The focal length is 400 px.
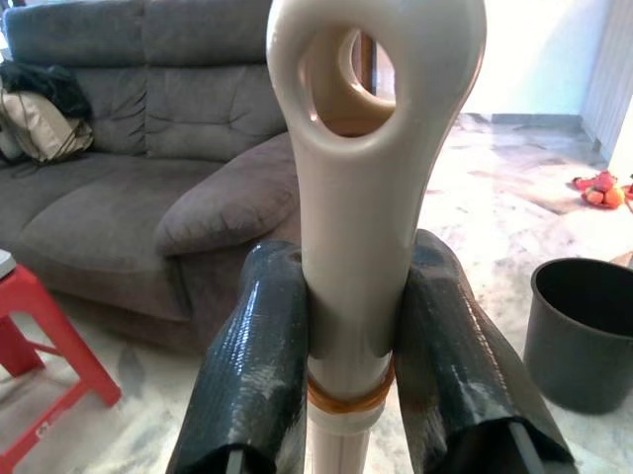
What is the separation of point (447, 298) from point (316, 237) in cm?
2.5

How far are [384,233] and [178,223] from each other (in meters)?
0.776

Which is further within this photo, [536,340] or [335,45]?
[536,340]

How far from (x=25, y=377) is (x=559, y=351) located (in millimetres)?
1317

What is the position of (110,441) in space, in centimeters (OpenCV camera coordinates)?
(-47.0, 46.6, 90.4)

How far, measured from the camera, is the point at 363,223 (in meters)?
0.065

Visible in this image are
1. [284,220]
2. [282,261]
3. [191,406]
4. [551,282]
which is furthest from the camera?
[551,282]

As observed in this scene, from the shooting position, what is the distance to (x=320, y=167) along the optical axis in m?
0.063

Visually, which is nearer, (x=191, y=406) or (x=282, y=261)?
(x=191, y=406)

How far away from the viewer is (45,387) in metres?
1.031

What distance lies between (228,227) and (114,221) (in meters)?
0.351

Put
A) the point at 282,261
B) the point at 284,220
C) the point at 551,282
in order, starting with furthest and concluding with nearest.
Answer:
the point at 551,282 → the point at 284,220 → the point at 282,261

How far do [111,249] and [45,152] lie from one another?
648mm

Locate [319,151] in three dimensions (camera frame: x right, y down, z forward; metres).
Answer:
(0.000, -0.013, 0.062)

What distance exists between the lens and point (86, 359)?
88.3 centimetres

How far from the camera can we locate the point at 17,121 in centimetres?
125.9

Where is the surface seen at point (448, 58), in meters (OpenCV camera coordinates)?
(0.019, -0.026, 0.060)

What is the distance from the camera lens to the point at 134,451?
883 millimetres

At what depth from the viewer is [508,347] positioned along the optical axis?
2.55 inches

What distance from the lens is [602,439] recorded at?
867 millimetres

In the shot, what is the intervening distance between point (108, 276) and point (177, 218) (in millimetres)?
260

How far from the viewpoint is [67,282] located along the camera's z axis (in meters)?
0.989

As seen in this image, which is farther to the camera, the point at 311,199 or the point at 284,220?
the point at 284,220
